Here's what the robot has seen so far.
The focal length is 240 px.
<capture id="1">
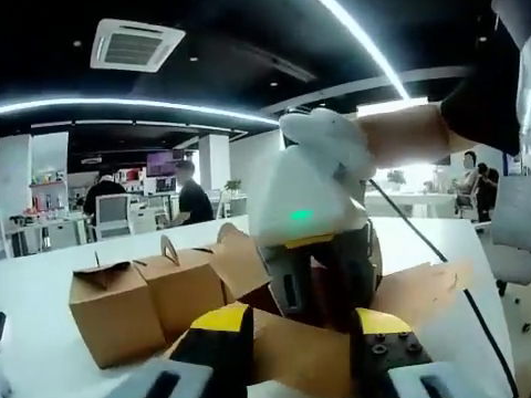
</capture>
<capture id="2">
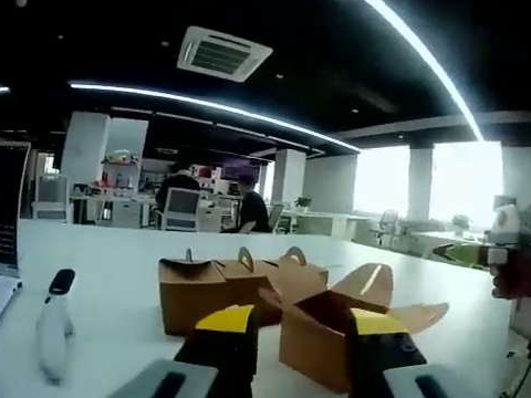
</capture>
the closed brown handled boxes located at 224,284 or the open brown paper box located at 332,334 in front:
open brown paper box
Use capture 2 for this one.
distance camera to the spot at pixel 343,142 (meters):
4.75
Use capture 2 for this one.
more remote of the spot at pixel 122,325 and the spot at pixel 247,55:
spot at pixel 247,55
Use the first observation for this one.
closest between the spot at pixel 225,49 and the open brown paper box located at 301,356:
open brown paper box located at 301,356
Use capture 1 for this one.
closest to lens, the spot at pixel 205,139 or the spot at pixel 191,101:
spot at pixel 191,101
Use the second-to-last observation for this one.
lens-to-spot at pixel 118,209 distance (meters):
2.23
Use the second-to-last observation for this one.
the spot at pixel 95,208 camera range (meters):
2.01
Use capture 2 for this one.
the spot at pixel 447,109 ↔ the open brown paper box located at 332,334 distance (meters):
3.97
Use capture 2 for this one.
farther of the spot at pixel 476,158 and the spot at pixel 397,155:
spot at pixel 397,155
